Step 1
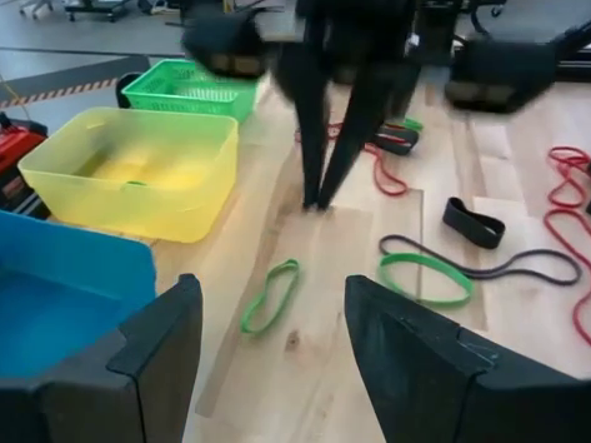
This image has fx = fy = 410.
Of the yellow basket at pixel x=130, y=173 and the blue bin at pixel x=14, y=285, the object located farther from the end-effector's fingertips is the yellow basket.
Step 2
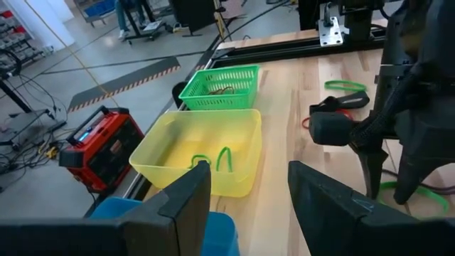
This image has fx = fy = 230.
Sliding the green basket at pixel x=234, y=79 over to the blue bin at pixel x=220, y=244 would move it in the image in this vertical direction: down.
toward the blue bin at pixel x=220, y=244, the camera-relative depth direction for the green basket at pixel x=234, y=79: closer
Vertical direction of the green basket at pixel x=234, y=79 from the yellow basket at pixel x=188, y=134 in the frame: up
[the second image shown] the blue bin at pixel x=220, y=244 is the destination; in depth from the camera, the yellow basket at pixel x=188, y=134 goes closer
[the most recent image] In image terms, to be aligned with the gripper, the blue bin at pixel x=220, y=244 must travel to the right.
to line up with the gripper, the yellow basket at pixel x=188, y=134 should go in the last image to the right.
